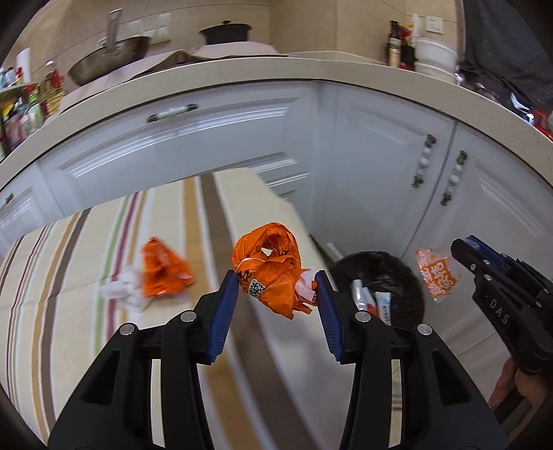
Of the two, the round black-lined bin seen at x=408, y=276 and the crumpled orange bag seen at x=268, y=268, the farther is the round black-lined bin.
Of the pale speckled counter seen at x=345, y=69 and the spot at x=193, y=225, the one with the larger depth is the pale speckled counter seen at x=345, y=69.
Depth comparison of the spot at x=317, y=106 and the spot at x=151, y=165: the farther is the spot at x=317, y=106.
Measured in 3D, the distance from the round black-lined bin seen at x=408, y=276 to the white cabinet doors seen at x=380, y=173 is 276 mm.
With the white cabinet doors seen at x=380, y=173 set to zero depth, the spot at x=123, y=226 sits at -200 mm.
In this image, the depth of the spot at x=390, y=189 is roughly 465 mm.
